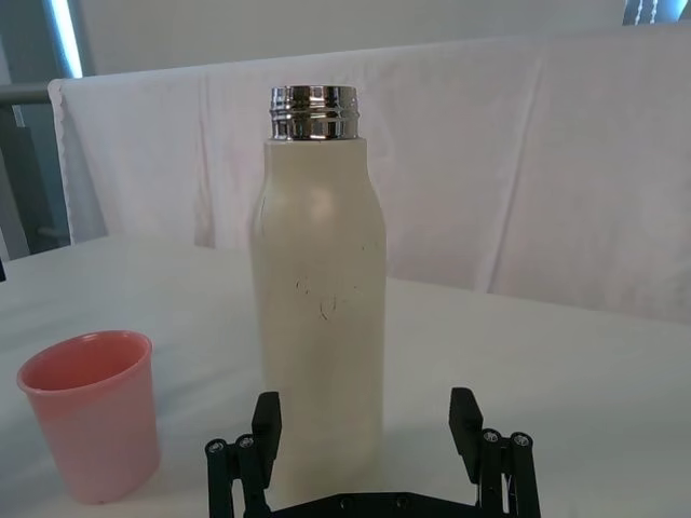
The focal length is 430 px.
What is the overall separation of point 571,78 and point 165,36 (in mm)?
940

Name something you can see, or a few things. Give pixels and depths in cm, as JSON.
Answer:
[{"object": "cup lid", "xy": [313, 113], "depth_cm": 16.4}]

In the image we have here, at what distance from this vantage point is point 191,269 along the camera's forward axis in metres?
0.66

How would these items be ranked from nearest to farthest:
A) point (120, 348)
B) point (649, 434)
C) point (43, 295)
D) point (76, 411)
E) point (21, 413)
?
point (76, 411) → point (120, 348) → point (649, 434) → point (21, 413) → point (43, 295)

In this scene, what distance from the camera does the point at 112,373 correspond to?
0.904ft

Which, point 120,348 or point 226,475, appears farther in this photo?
point 120,348

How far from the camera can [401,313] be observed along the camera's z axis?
49.7 cm

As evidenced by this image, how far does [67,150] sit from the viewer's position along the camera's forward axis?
36.11 inches

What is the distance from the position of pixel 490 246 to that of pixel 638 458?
33.6 centimetres

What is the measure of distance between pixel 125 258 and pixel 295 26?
563 mm

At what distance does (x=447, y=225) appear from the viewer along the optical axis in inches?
23.34

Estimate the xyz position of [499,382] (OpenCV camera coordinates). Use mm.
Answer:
(127, 99, 357)

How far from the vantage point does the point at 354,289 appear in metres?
0.17

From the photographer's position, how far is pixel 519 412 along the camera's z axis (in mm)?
319

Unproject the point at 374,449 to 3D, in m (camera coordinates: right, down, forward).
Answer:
(0.012, 0.091, 0.210)

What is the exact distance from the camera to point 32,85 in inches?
39.52

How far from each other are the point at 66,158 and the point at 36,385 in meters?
0.87

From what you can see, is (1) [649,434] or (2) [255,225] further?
(1) [649,434]
